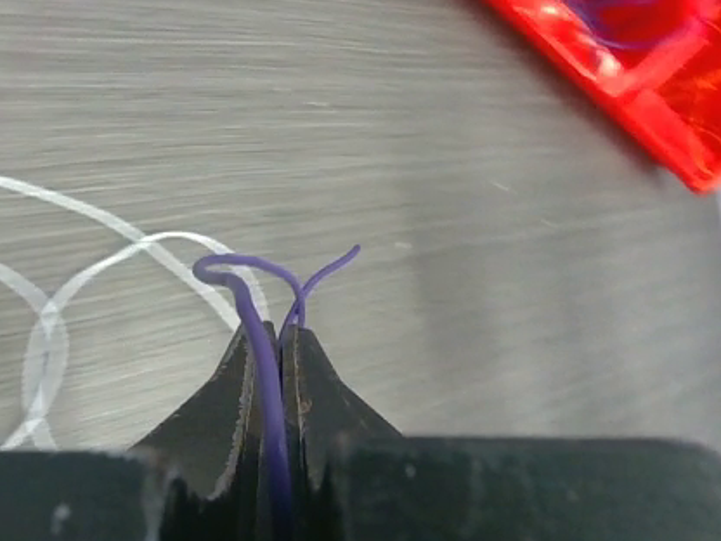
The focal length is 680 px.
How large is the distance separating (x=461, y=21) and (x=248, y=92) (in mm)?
172

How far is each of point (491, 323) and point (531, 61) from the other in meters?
0.187

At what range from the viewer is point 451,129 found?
0.419 meters

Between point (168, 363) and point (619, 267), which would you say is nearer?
point (168, 363)

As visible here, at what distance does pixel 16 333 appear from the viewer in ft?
0.838

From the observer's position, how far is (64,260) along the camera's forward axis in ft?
0.886

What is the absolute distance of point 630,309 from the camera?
0.510m

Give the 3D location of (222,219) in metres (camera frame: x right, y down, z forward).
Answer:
(-0.065, -0.024, 0.318)

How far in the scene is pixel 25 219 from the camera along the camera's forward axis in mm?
262

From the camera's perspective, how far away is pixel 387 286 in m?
0.374

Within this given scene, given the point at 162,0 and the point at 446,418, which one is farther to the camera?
the point at 446,418

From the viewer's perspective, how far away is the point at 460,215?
1.362ft

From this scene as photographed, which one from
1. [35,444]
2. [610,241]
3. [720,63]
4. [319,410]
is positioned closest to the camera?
[319,410]

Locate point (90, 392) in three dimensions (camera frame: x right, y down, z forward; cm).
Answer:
(-11.1, 5.0, 27.1)

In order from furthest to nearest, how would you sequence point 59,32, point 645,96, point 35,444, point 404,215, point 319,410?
point 645,96 > point 404,215 > point 59,32 > point 35,444 > point 319,410

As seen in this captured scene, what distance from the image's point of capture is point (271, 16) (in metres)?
0.348

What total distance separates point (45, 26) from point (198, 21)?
0.074 metres

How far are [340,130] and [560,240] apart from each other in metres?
0.186

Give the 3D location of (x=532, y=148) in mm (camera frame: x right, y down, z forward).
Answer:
(114, -81, 464)

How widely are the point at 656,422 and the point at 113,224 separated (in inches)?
16.29

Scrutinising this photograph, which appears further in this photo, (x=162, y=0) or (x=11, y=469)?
(x=162, y=0)

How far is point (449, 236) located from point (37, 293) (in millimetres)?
235

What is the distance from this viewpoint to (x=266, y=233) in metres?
0.331
